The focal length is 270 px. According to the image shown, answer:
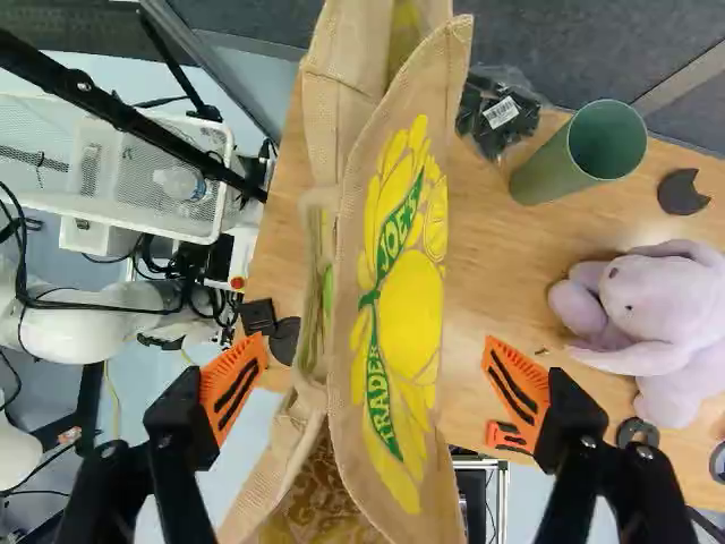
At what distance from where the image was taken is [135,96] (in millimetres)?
1253

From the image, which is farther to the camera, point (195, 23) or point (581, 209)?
point (195, 23)

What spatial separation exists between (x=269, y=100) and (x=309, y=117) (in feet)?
2.388

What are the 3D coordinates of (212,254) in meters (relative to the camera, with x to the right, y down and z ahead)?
(-0.421, -0.076, 0.718)

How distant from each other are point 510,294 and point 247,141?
1.285 meters

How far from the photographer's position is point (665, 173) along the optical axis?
44.5 cm

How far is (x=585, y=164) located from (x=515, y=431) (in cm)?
44.5

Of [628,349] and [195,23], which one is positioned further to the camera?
[195,23]

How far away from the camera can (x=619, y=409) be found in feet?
1.556

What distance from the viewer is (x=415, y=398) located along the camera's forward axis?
1.153 ft

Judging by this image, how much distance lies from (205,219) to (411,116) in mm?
545

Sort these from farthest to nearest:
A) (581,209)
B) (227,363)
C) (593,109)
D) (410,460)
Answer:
(581,209)
(593,109)
(410,460)
(227,363)

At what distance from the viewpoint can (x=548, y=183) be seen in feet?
1.176

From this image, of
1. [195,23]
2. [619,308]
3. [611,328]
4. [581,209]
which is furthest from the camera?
[195,23]

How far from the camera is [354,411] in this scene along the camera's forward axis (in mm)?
217

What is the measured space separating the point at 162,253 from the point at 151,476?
0.872 meters

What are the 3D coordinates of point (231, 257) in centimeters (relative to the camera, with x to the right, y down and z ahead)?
(-36.8, -6.7, 71.5)

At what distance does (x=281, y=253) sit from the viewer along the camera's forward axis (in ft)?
1.638

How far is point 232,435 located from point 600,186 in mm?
1627

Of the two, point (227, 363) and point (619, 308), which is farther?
point (619, 308)

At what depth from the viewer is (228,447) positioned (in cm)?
130.3

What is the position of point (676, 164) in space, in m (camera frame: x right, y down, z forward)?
(0.525, -0.203, 0.443)

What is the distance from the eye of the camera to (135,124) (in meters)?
0.273
